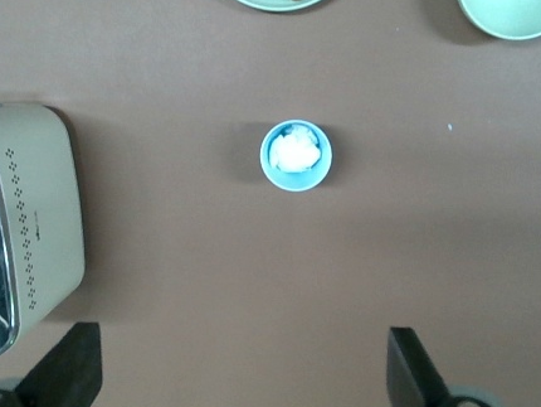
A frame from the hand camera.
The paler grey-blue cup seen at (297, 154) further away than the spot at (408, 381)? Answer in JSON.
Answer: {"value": true}
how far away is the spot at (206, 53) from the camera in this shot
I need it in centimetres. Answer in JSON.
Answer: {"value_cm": 58.2}
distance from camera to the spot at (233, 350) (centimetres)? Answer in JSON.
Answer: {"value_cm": 66.9}
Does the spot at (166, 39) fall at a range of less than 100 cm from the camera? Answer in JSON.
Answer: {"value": true}
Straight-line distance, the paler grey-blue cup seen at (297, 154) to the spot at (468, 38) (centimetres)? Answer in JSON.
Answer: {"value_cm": 24.6}
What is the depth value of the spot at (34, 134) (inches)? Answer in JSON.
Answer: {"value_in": 20.9}
